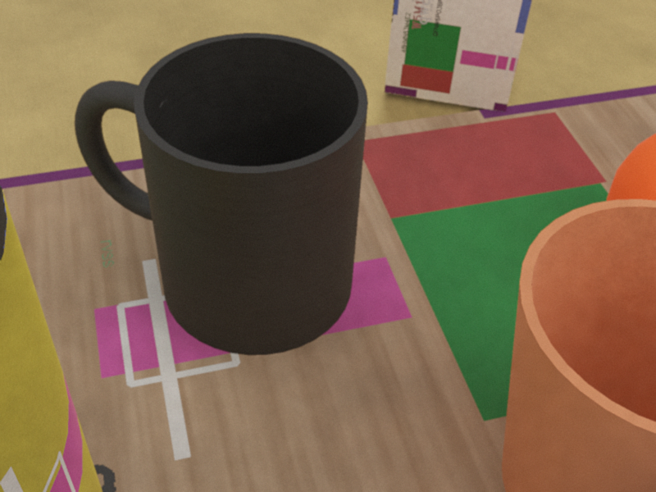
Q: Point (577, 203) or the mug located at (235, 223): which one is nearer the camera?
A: The mug located at (235, 223)
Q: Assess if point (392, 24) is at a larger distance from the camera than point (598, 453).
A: Yep
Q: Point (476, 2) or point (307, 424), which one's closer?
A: Point (307, 424)
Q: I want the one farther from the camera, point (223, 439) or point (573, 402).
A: Point (223, 439)
